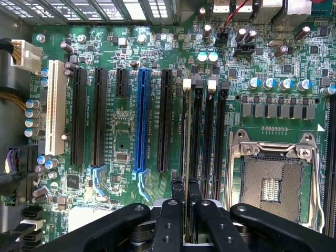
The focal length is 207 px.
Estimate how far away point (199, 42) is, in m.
0.184
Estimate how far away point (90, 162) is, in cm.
19.6
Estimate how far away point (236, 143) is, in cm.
18.1
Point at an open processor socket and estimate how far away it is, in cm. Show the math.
Pixel: (272, 183)
Opposite edges: (227, 177), (319, 182)
Size in pixels = √((319 − 227)² + (182 − 177)²) = 92 px
Actual size ≈ 7.5 cm
Distance = focal length × actual size ÷ size in pixels = 207 × 7.5 ÷ 92 = 16.9 cm
